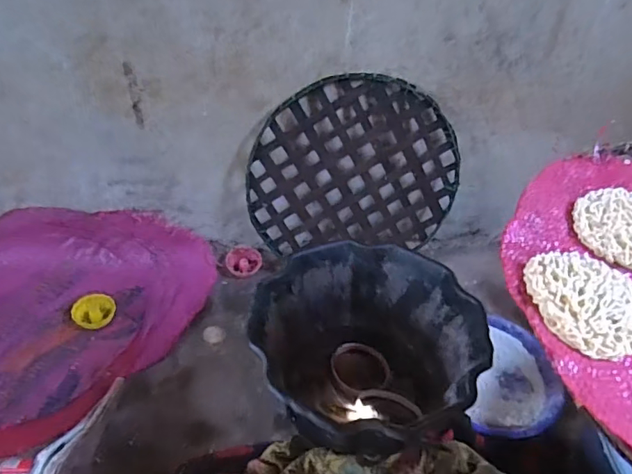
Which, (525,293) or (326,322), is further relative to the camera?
(326,322)

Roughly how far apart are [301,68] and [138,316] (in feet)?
1.544

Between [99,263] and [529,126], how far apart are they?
0.783 meters

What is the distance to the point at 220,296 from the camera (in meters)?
0.881

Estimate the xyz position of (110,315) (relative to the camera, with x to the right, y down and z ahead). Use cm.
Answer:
(-33.2, 12.8, 81.9)

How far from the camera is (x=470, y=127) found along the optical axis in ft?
2.755

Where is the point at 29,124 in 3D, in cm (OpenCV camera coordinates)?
(-42.3, -16.6, 75.9)

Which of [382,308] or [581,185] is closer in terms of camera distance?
[581,185]

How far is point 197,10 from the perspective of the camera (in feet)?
2.233

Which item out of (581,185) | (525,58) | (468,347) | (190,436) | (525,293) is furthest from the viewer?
(525,58)

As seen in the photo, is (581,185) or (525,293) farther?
(581,185)

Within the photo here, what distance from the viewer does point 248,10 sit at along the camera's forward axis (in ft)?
2.244

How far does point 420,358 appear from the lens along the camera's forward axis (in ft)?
2.358

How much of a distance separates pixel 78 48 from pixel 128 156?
0.560ft

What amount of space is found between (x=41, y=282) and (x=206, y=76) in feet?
1.480

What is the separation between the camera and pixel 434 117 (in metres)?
0.807

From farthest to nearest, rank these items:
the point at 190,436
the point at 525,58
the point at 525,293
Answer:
the point at 525,58
the point at 190,436
the point at 525,293

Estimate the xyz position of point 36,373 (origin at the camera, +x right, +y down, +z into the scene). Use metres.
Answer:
(-0.404, 0.198, 0.733)

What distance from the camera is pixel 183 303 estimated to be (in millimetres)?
871

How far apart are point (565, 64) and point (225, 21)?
52.7 centimetres

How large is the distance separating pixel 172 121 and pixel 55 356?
15.47 inches

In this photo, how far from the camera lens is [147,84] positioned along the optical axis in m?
0.730

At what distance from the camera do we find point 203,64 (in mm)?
725
